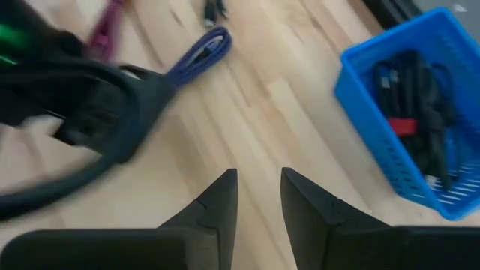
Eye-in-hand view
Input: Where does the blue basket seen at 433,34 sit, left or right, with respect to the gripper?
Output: Right
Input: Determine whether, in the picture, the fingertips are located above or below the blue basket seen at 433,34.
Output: Below
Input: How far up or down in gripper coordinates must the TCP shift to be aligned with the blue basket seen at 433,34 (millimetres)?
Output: 66 mm up
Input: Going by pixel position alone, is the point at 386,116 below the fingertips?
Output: No
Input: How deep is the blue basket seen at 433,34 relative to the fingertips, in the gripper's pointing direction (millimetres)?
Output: 151 mm
